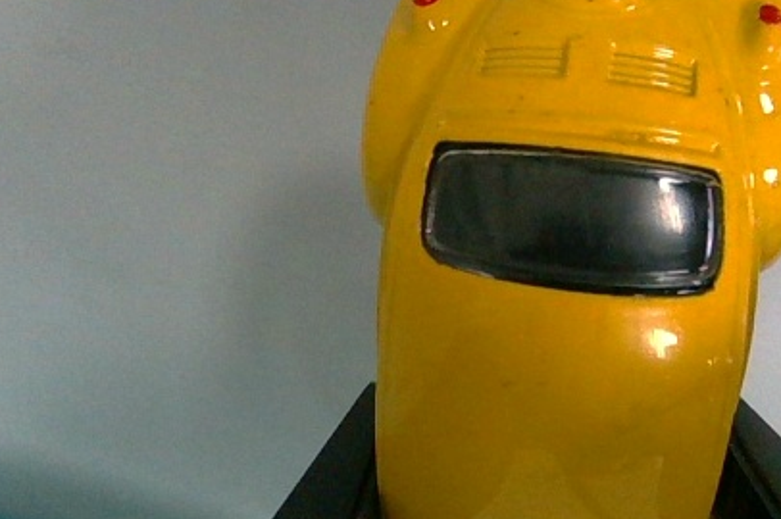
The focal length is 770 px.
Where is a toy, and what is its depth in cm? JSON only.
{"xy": [568, 314], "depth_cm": 6.5}
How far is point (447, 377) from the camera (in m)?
0.069
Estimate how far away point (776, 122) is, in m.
0.072
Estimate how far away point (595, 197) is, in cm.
6.6
